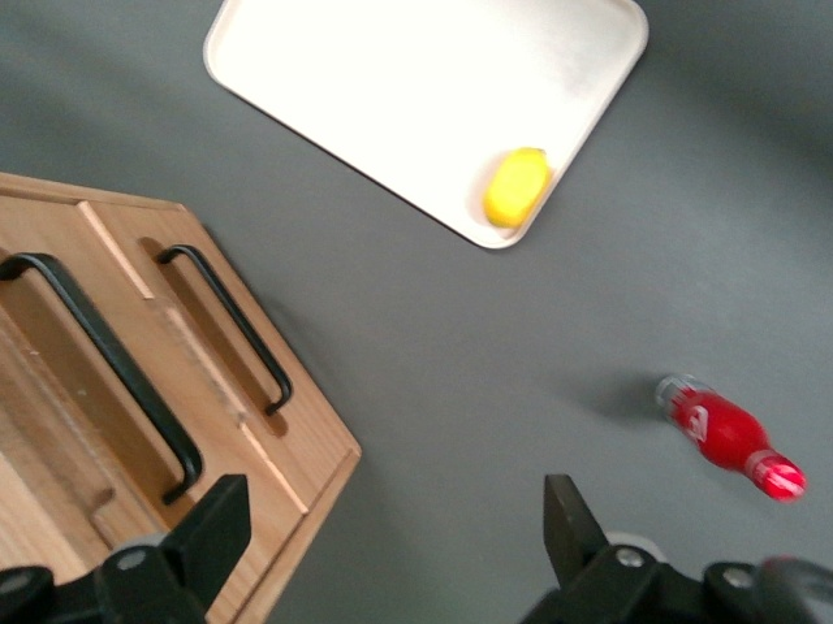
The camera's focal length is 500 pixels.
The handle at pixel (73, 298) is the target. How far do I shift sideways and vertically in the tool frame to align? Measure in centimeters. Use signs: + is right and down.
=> (-18.8, -4.5)
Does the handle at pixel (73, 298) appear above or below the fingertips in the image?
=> above
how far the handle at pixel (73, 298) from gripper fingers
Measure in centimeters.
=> 23.4
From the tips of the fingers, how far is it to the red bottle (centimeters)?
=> 35.5
